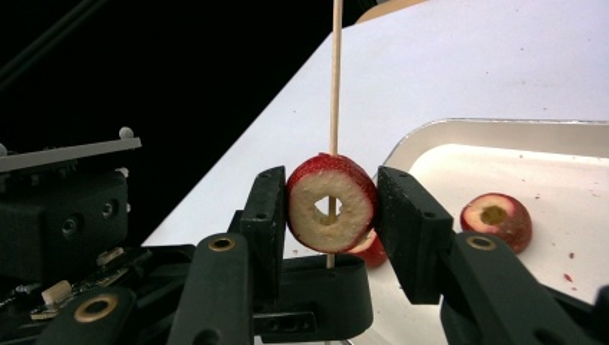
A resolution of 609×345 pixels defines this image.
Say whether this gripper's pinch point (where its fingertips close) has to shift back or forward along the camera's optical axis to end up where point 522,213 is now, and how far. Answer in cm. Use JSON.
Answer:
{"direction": "forward", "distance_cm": 2.8}

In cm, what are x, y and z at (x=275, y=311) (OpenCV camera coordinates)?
(-0.9, 4.4, 9.9)

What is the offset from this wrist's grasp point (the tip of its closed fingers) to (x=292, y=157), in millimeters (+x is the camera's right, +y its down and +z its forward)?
(-22, -23, 242)

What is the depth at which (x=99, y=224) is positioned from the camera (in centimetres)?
11.2

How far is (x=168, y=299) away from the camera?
0.205ft

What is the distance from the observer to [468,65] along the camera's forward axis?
0.264 m

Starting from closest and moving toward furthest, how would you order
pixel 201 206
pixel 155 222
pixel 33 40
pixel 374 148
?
1. pixel 374 148
2. pixel 201 206
3. pixel 33 40
4. pixel 155 222

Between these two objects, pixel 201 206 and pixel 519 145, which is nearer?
pixel 519 145

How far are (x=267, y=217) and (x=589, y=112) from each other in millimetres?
198

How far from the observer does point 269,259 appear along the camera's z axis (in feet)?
0.223

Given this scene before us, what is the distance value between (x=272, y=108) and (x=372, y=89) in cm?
21.1

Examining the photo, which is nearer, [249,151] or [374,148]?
[374,148]

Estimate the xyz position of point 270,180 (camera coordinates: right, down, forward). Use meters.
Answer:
(-0.009, 0.002, 0.086)

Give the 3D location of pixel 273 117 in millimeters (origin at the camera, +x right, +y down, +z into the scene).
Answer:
(-46, -84, 476)

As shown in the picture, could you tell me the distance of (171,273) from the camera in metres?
0.121

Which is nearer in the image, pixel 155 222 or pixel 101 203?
pixel 101 203

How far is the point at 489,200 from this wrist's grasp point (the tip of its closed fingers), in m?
0.090

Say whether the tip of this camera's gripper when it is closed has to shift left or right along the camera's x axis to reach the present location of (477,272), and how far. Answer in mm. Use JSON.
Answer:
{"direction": "right", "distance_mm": 22}

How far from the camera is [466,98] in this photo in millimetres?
239

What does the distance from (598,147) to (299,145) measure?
10.22 inches

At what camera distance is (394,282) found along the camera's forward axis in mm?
175

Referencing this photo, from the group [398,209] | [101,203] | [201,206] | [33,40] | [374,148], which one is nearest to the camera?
[398,209]

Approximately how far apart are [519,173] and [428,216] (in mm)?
137

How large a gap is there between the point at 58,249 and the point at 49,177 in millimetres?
28

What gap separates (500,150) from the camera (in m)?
0.187

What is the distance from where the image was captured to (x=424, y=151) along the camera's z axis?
22.5 cm

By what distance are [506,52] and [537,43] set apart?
0.067 ft
